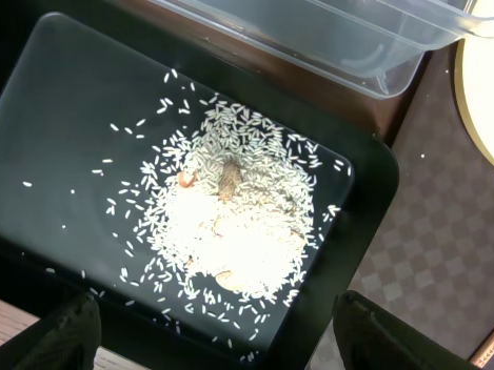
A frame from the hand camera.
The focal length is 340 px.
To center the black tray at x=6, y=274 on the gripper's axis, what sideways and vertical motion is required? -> left: 139 mm, down: 80 mm
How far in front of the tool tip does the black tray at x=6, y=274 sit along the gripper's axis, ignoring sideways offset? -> 109 mm
